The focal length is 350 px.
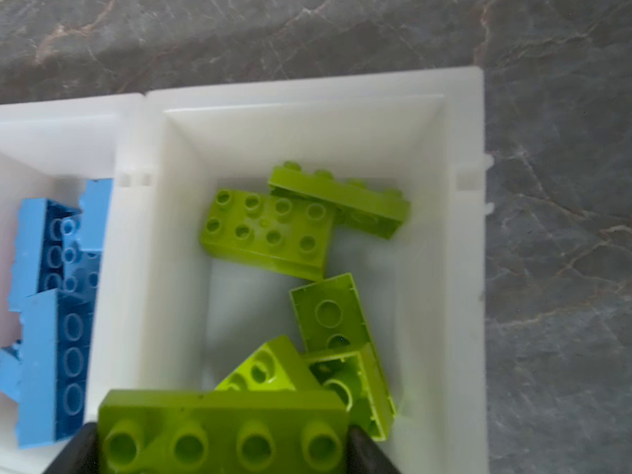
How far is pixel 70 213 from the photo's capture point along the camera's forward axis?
19.6 cm

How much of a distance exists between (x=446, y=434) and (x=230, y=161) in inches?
5.27

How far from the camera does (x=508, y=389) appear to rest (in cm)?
18.9

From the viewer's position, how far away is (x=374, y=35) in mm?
218

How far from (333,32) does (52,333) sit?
0.219m

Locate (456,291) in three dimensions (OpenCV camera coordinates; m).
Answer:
(0.040, 0.015, 0.119)

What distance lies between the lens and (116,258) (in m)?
0.121

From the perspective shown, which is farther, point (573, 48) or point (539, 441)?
point (573, 48)

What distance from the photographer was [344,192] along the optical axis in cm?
16.8

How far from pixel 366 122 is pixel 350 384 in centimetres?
9.7

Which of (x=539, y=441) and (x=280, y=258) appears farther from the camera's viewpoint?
(x=539, y=441)

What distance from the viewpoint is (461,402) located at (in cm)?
11.4

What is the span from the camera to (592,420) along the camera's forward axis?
18.7 centimetres

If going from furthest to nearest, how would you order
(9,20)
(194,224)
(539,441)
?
(9,20) > (539,441) > (194,224)

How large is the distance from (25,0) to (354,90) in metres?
0.301

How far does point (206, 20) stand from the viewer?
0.224 meters

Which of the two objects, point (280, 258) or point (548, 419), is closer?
point (280, 258)

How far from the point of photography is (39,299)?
0.139 meters

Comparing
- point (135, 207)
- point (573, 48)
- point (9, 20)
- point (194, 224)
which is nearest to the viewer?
point (135, 207)

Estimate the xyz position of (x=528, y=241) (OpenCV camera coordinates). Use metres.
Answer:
(0.096, 0.002, 0.199)

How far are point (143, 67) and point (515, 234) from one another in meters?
0.239

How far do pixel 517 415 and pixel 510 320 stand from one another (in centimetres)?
3.9

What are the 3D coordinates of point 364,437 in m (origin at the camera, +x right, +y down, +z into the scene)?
(0.010, 0.045, 0.089)
